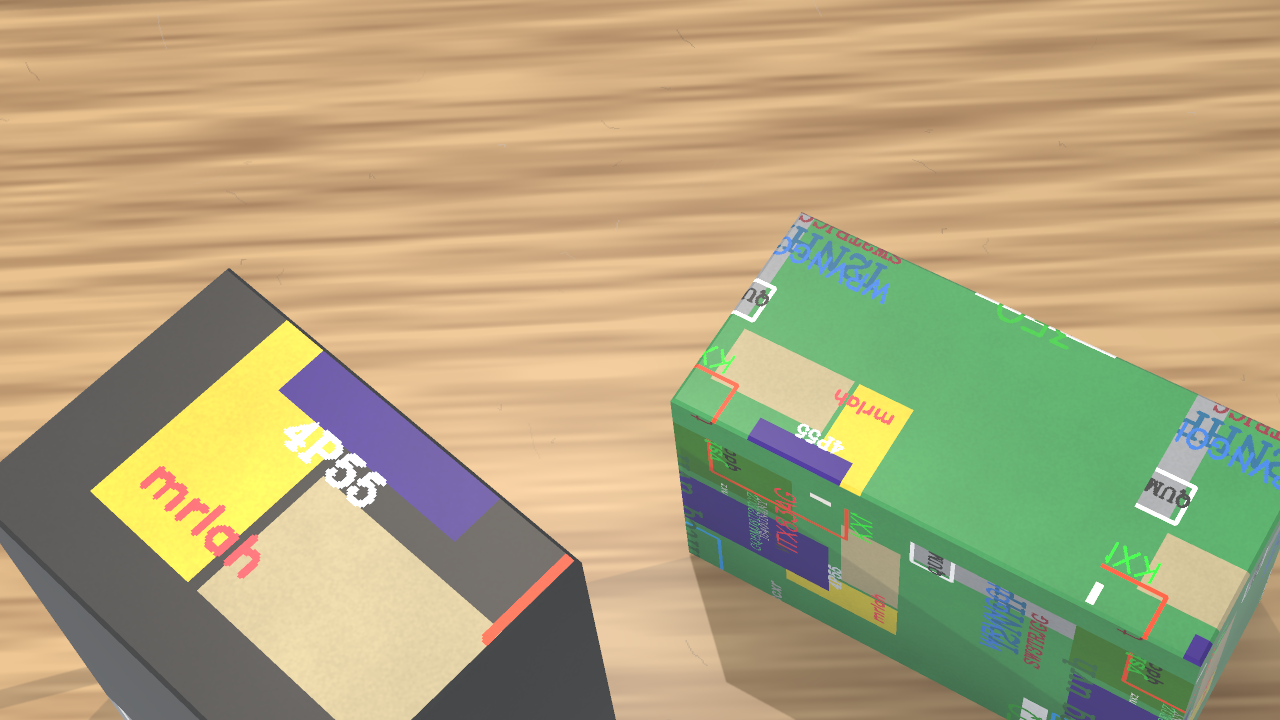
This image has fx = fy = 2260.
1. Distance from camera: which is greater, the box at <974, 488> or the spot at pixel <27, 595>?
That would be the spot at pixel <27, 595>.
2. What is the distance between the spot at pixel <1089, 670> and the box at <974, 488>, measured point to point?
Somewhere around 47 mm.
3. closer one? the spot at pixel <241, 314> / the spot at pixel <117, 346>
The spot at pixel <241, 314> is nearer.
4. Camera-to-spot at pixel <881, 394> range?
Roughly 486 mm from the viewpoint.
5. How far from the camera would you say the spot at pixel <109, 683> is?
Approximately 443 mm.
